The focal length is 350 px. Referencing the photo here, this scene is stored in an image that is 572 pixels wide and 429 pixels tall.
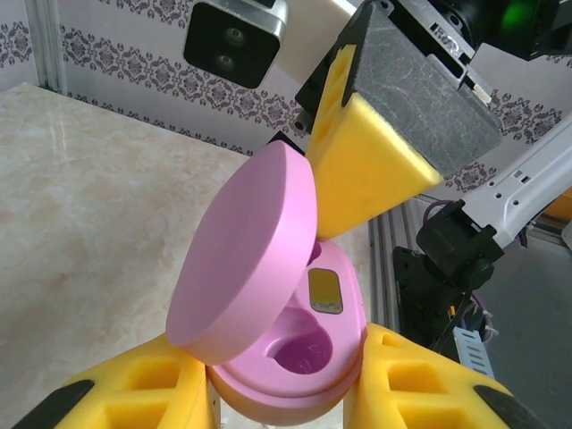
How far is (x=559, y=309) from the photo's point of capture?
0.567 meters

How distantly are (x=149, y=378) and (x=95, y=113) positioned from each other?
715 millimetres

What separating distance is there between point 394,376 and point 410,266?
1.650 feet

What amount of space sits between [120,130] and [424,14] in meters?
0.629

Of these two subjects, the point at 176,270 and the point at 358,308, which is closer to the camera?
the point at 358,308

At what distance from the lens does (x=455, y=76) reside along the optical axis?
12.3 centimetres

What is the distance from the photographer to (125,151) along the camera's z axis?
59.4cm

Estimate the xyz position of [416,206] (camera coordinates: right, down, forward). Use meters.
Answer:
(0.276, -0.021, 0.707)

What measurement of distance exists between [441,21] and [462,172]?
0.647 m

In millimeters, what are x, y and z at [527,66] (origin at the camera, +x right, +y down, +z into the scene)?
(411, -250, 576)

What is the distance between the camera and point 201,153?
652 mm

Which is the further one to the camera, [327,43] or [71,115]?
[71,115]

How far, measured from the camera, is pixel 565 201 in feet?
2.374

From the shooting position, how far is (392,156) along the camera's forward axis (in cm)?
9.4

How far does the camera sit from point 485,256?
39.4 centimetres

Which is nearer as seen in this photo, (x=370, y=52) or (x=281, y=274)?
(x=281, y=274)

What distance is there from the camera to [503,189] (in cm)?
38.2
